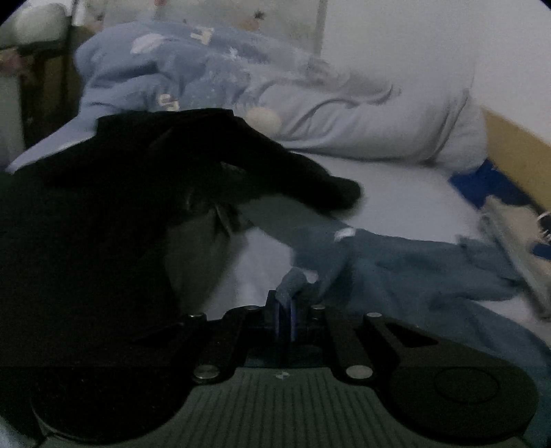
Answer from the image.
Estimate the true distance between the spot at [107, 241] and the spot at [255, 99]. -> About 48.9 cm.
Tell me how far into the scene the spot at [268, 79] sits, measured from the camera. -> About 60.4 cm.
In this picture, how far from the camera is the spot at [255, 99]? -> About 54.1 cm.
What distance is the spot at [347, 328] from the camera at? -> About 8.2 cm.
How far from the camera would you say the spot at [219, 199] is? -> About 32.0 cm.
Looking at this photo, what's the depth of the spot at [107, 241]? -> About 18.4 cm.
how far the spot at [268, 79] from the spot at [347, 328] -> About 69.3 cm.
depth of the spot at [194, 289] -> About 22.8 cm.
